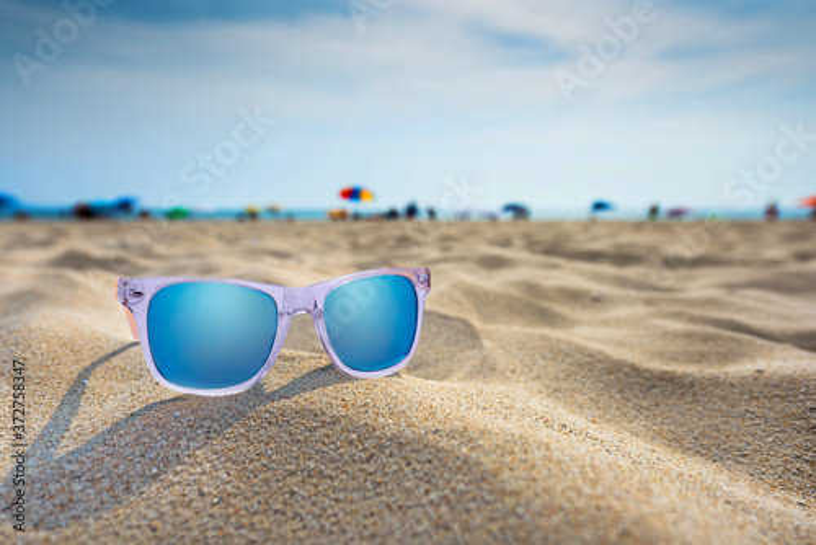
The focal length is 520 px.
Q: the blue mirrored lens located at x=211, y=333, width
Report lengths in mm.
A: Around 55 millimeters.
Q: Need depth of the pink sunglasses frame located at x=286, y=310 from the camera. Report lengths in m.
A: Around 0.233 meters.
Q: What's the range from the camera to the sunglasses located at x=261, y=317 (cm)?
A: Around 23.1 centimeters.
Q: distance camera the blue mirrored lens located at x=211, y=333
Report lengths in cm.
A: Around 22.7 centimeters.
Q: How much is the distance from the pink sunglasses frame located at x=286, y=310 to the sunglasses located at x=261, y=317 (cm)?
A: Around 1.1 centimeters.
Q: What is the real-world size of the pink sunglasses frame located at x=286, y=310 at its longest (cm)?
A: Around 13.0 centimeters.
